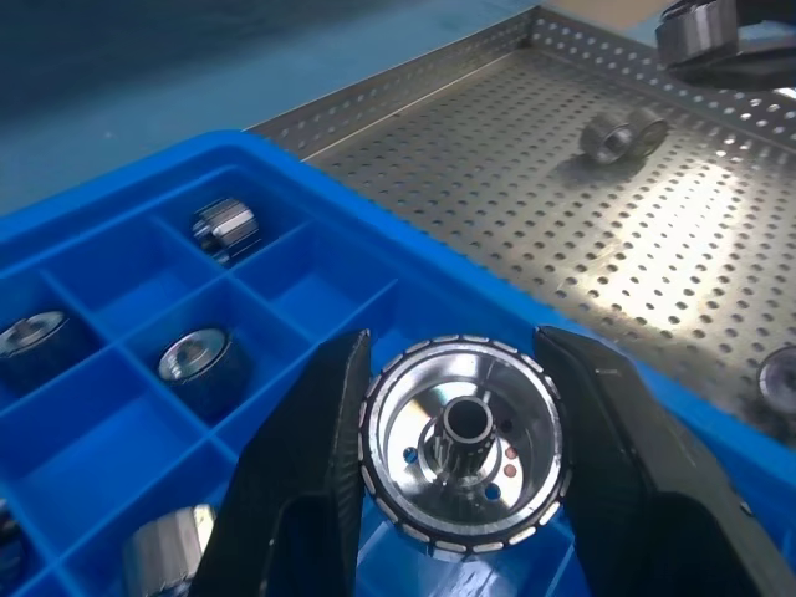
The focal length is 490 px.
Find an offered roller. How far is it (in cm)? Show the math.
Position in the image: (465, 465)
Edge pixels: (442, 339), (481, 553)
Size in the image = √((481 − 442)² + (553 − 339)²) = 218 px
Actual size ≈ 3.7 cm
Distance from the camera = focal length × actual size ÷ size in the image = 490 × 3.7 ÷ 218 = 8.3 cm
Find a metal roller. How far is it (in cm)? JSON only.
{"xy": [164, 552], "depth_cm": 13.6}
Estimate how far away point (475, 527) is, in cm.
7.9
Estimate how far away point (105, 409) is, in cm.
18.4
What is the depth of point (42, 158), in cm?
29.0
